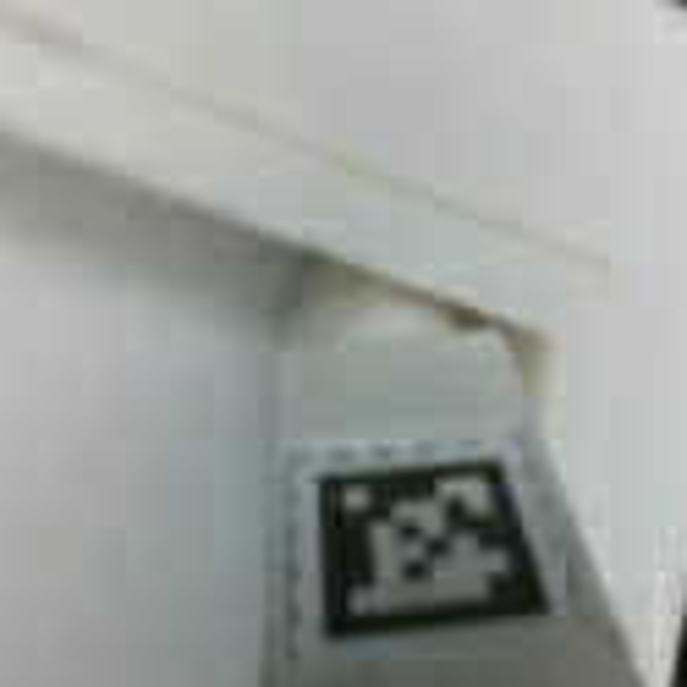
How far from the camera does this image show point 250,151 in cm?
11.5

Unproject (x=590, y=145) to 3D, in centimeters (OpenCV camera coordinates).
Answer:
(3.4, -1.5, 11.8)

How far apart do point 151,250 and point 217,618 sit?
38 mm

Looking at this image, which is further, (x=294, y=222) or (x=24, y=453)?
(x=24, y=453)

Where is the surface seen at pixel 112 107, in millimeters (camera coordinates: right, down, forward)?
(-29, -17, 113)

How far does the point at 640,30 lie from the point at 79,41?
0.238ft

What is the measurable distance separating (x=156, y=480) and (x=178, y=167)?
0.142 ft

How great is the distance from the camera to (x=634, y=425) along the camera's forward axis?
12.4 cm

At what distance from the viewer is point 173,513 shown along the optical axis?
0.490ft

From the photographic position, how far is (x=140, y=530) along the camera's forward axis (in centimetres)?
14.9

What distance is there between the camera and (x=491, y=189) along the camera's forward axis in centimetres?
11.8

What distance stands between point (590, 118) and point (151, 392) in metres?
0.075

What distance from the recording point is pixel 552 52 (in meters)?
0.116

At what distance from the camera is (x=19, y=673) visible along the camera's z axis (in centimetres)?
15.2

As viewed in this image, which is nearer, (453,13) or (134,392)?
(453,13)

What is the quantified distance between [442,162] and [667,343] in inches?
1.44

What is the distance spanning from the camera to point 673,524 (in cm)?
12.7

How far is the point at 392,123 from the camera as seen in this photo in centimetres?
11.6

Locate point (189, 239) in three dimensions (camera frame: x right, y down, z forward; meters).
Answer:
(-0.025, -0.009, 0.142)

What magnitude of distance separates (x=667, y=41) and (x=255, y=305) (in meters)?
0.068

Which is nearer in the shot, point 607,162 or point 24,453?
point 607,162
